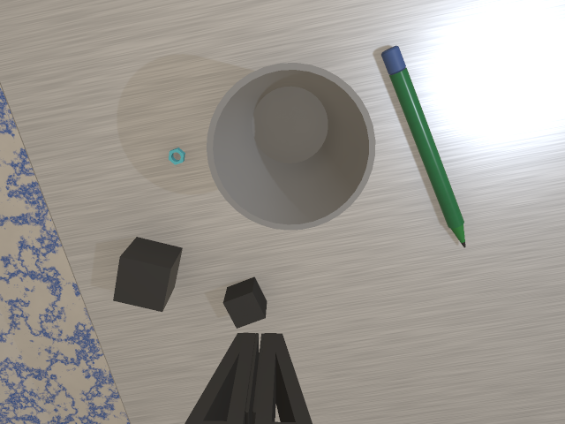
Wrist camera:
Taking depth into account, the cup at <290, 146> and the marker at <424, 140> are nine centimetres apart.
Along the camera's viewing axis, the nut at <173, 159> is thirty centimetres out.
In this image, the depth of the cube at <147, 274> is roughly twenty-nine centimetres.
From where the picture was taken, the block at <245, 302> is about thirty-one centimetres away.
